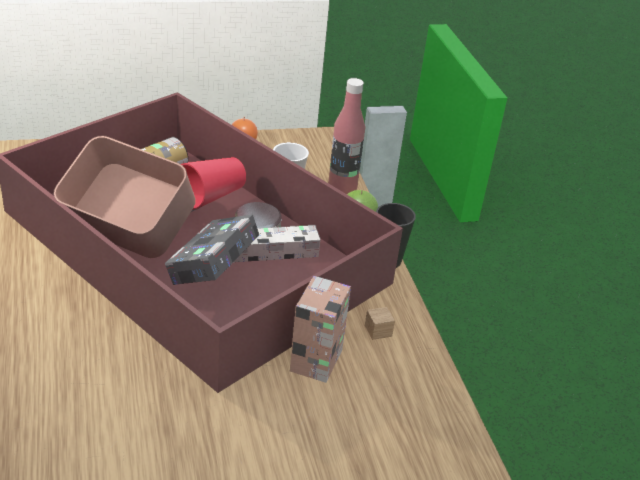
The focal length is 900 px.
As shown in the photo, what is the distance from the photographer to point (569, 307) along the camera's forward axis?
3.034 metres

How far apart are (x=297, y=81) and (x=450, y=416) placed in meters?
1.061

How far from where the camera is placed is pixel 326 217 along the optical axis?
1621 mm

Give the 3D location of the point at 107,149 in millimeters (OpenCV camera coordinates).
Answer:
(-370, -158, 1567)

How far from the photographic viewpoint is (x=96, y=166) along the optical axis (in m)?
1.581

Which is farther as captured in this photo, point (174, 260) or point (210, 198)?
point (210, 198)

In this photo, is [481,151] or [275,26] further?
[481,151]

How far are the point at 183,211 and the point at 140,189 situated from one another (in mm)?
108

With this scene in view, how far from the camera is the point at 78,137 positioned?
167.9 cm

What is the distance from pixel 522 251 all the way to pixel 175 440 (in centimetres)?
224.0

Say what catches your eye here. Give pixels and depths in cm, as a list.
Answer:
- cup [214,179]: 159.1 cm
- box [319,328]: 130.8 cm

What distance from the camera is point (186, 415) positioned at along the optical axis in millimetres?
1289

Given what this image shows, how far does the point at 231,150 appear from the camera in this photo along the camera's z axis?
5.738ft

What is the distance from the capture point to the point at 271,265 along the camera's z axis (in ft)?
5.183

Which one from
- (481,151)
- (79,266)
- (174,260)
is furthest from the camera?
(481,151)

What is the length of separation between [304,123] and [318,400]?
1028mm

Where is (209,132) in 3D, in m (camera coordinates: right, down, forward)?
(-0.219, -0.213, 1.778)

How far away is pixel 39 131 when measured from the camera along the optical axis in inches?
81.30
